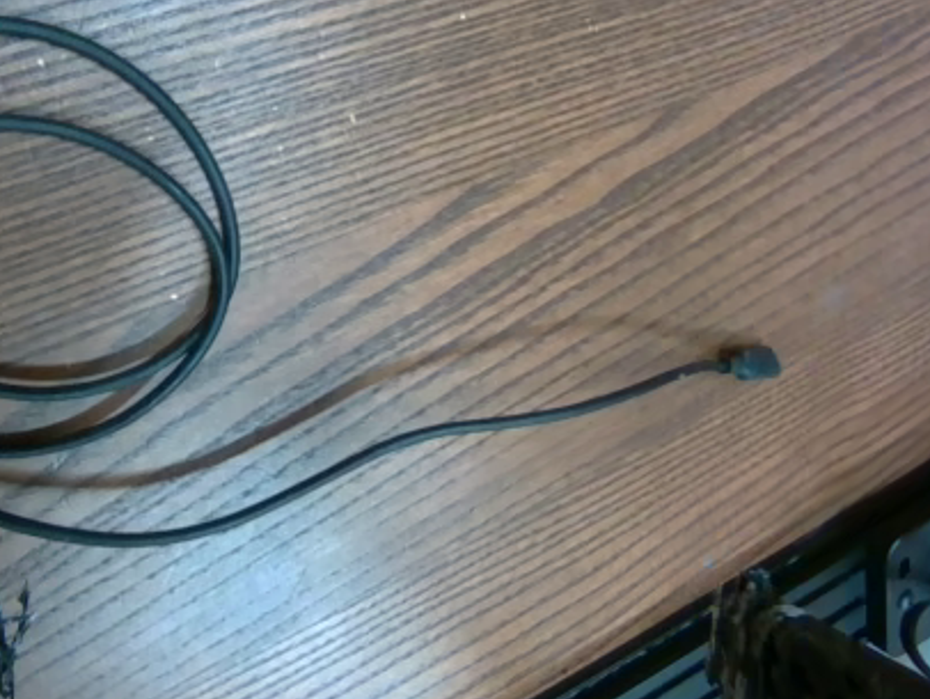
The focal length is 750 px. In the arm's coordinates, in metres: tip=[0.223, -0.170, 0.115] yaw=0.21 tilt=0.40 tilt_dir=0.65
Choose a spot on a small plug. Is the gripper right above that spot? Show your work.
Small plug: pixel (752, 360)
Spot straight below the gripper: (208, 358)
Error right in the picture ≈ 0.201 m
Error up in the picture ≈ -0.020 m
Picture right, in the arm's axes = (cos(yaw), sin(yaw)) = (cos(0.21), sin(0.21)) = (0.978, 0.208)
Picture up, in the arm's axes = (-sin(yaw), cos(yaw)) = (-0.208, 0.978)
Move = error right · picture right + error up · picture up = 0.201 · (0.978, 0.208) + (-0.020) · (-0.208, 0.978) = (0.201, 0.022) m
Target = tip + move = (0.223, -0.170) + (0.201, 0.022) = (0.424, -0.148) m
Length of the move = √(0.201² + 0.022²) = 0.202 m
Lined up (within 0.02 m)? 0.202 ≥ 0.02, so no
